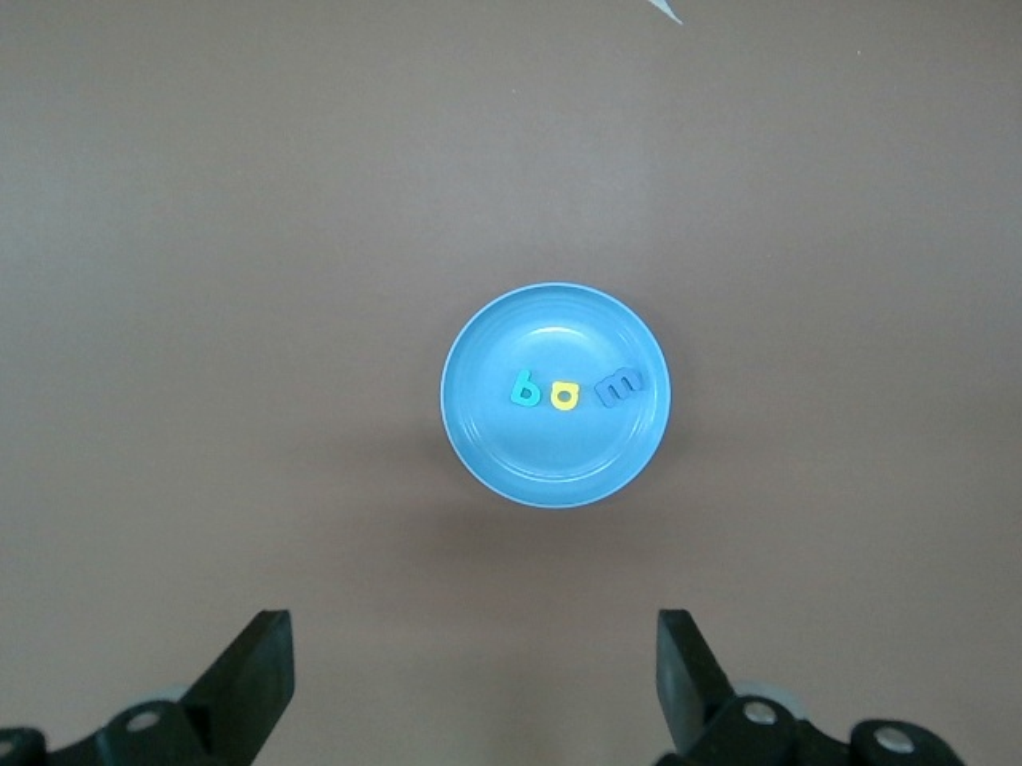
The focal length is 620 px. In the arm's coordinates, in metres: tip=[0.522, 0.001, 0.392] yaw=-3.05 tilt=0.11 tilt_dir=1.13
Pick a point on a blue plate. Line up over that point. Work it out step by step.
Blue plate: at (554, 383)
Where the gripper would land: (528, 380)
Error right in the image ≈ 0.023 m
Error up in the image ≈ -0.003 m
Image right, in the arm's axes = (cos(yaw), sin(yaw)) = (cos(-3.05), sin(-3.05)) = (-0.996, -0.091)
Image up, in the arm's axes = (-sin(yaw), cos(yaw)) = (0.091, -0.996)
Move = error right * image right + error up * image up = 0.023 * (-0.996, -0.091) + (-0.003) * (0.091, -0.996) = (-0.023, 0.001) m
Goal = tip + move = (0.522, 0.001) + (-0.023, 0.001) = (0.499, 0.002) m
Length of the move = sqrt((-0.023)^2 + 0.001^2) = 0.023 m
Lined up before the move (within 0.02 m)? 0.023 >= 0.02, so no
